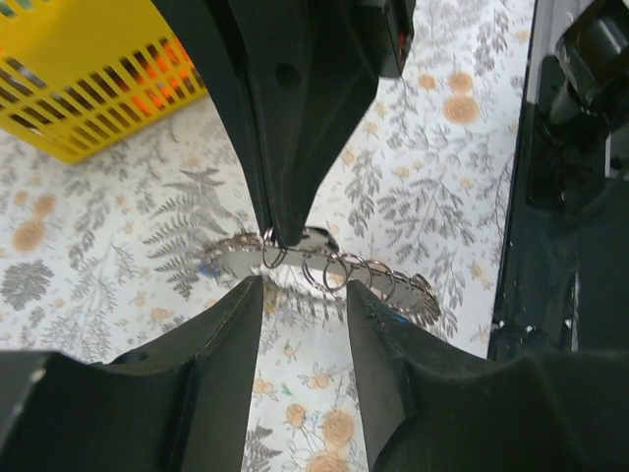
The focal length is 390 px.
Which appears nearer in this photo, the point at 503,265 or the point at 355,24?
the point at 355,24

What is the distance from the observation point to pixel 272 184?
0.476 feet

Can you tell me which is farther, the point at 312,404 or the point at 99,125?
the point at 99,125

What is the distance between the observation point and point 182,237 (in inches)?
16.89

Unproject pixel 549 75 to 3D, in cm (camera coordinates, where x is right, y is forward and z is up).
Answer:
(28.3, 44.3, 19.1)

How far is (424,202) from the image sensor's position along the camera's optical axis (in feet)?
1.343

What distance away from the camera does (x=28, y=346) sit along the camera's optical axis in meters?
0.406

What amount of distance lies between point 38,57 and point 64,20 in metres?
0.044

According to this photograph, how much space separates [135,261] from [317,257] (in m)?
0.317

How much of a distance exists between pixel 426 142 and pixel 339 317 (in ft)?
0.721

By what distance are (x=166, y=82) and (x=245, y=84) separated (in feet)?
1.200

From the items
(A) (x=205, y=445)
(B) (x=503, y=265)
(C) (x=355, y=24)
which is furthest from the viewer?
(B) (x=503, y=265)

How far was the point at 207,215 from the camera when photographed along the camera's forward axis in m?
0.435

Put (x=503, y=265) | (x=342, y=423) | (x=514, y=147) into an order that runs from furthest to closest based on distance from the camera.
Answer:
(x=514, y=147)
(x=503, y=265)
(x=342, y=423)

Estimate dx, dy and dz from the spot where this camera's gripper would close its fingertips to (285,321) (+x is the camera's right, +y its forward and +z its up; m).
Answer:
(-0.020, 0.234, -0.063)

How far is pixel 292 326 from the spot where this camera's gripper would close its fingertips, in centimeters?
24.1

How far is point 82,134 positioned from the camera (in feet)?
1.445

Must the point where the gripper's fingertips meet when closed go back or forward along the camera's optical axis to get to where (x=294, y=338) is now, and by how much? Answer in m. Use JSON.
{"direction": "forward", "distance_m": 0.226}

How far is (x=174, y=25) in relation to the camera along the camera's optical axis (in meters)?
0.111

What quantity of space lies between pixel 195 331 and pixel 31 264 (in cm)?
45.6

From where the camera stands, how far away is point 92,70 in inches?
14.91

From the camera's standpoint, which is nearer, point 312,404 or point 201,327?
point 201,327

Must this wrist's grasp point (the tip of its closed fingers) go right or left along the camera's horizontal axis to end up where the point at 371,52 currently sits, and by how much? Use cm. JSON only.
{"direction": "right", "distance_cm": 2.5}

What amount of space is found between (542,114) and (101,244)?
20.34 inches

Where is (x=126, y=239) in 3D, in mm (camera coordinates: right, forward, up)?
(-206, 437, 0)

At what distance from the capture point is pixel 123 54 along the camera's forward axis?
0.380m

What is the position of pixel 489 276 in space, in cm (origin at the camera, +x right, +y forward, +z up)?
(17.8, 37.4, -3.6)
